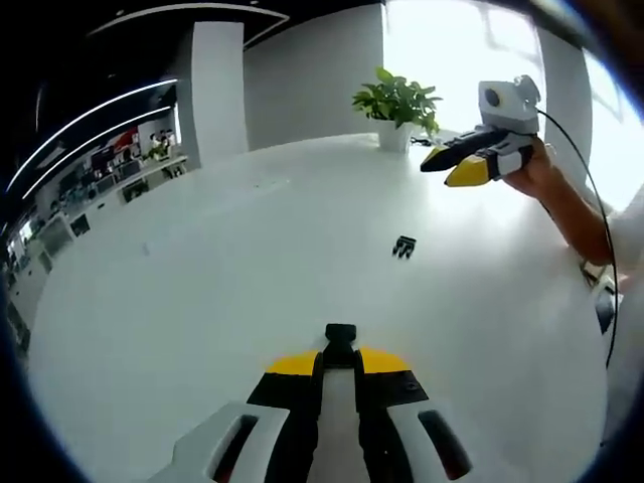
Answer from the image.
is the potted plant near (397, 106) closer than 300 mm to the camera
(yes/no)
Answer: No
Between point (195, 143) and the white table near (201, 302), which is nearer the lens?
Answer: Should be the white table near (201, 302).
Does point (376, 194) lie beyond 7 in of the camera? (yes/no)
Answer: Yes
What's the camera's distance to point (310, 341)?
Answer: 13.6 cm.
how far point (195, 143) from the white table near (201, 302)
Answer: It's about 250.7 cm.
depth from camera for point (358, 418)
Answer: Maybe 9.1 cm.
